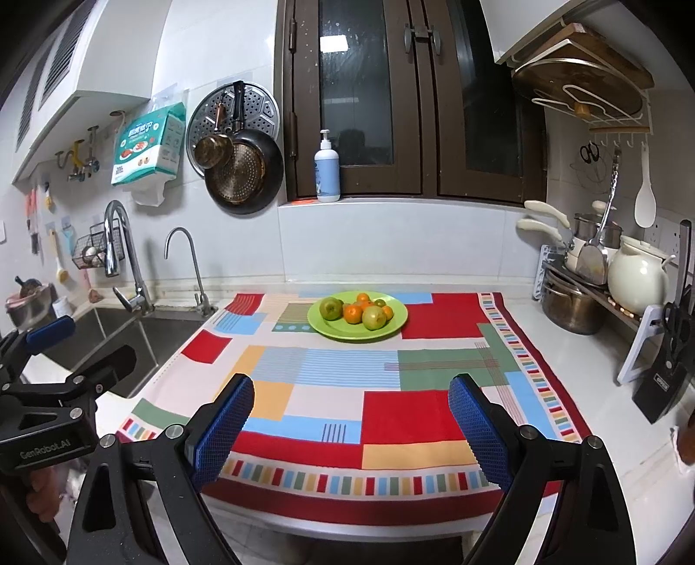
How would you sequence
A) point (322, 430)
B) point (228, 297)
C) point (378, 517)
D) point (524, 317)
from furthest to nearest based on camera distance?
point (228, 297), point (524, 317), point (322, 430), point (378, 517)

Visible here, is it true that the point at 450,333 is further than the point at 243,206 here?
No

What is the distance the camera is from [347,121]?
598 mm

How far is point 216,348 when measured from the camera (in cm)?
49.8

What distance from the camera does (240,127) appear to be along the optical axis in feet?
1.722

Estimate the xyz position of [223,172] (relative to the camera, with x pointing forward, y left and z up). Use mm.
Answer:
(556, 317, 313)

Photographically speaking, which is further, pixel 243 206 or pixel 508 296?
pixel 508 296

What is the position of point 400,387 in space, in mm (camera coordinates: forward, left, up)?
(396, -76, -137)

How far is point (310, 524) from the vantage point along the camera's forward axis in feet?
0.658

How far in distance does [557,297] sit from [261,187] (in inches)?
30.11

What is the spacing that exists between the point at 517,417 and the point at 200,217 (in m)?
0.860

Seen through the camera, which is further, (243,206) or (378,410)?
(243,206)

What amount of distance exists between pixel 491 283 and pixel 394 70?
643mm

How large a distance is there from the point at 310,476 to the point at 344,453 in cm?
5.3

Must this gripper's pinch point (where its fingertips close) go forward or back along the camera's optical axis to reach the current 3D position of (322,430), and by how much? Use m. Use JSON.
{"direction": "forward", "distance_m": 0.196}

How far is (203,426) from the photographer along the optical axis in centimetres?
7.1

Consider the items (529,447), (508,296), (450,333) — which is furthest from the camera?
(508,296)

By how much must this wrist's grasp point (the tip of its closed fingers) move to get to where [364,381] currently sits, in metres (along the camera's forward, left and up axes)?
(0.285, -0.020, -0.095)

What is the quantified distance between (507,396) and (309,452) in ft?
1.000

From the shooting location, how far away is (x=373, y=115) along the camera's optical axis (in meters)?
0.586

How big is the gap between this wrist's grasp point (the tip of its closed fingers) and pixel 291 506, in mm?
218

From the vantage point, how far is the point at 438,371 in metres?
0.422

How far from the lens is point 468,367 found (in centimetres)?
42.6

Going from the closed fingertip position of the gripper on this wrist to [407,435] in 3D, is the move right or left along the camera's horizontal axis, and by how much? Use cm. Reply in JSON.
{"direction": "right", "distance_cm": 7.2}

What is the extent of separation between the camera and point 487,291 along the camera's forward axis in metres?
0.662

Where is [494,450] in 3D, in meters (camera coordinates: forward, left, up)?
(0.067, -0.046, -0.049)

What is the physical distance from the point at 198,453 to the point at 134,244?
3.265 feet
